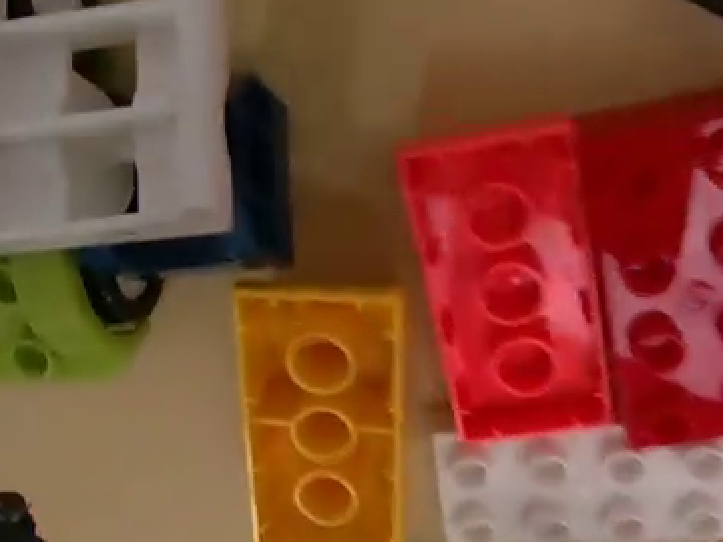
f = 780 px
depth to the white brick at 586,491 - 17 centimeters
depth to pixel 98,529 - 21 centimeters
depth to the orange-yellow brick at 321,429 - 16 centimeters
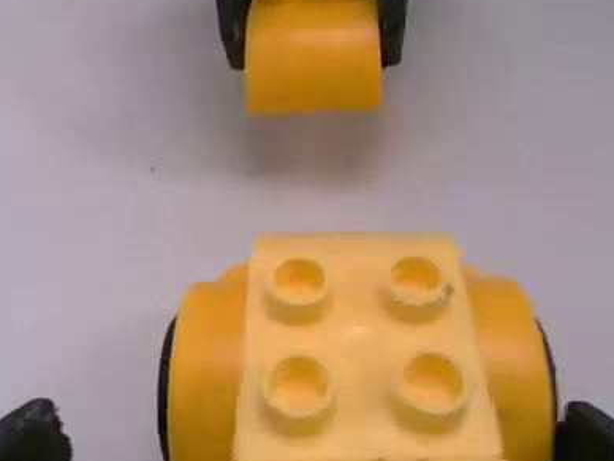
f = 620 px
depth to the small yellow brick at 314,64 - 14 centimeters
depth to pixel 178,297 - 14 centimeters
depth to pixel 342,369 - 8 centimeters
